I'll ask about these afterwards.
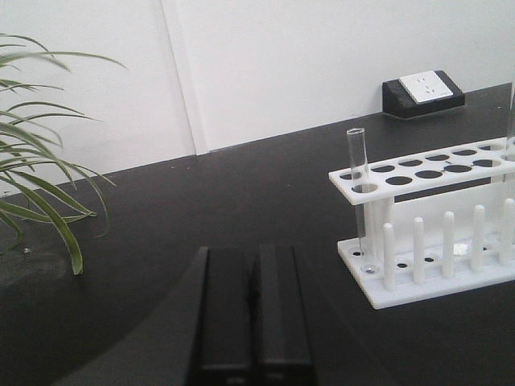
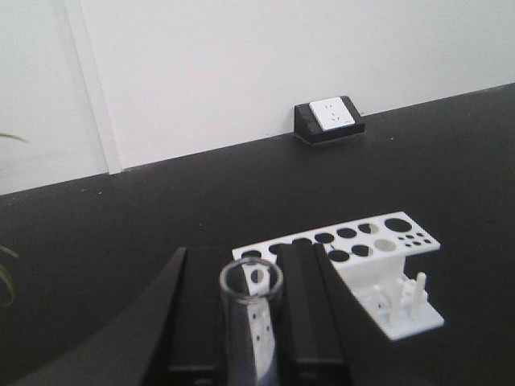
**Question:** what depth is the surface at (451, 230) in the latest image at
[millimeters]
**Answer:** 606 mm.

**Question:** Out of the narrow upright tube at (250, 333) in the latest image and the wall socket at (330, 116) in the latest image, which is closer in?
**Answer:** The narrow upright tube.

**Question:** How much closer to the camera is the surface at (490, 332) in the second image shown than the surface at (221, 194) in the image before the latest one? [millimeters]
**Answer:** 197 mm.

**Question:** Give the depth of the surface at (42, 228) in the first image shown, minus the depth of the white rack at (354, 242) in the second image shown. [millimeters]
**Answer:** 180 mm.

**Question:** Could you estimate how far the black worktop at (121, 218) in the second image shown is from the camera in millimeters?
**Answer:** 690 mm.

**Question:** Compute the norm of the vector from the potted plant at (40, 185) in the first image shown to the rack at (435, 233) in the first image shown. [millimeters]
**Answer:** 485 mm.

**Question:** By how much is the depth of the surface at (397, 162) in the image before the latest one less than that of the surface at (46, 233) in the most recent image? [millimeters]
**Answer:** 258 mm.

